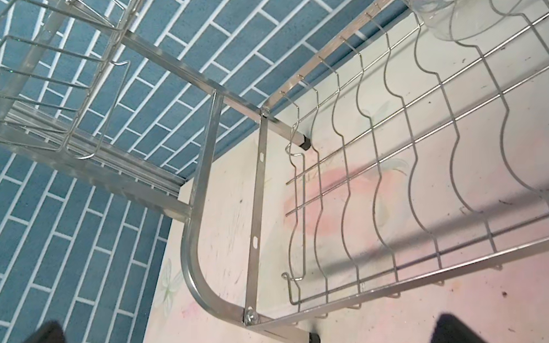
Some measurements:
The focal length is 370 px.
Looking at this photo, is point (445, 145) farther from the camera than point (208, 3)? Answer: No
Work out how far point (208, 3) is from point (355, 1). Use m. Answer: 0.198
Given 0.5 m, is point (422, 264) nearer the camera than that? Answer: Yes
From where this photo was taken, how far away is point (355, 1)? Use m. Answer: 0.480
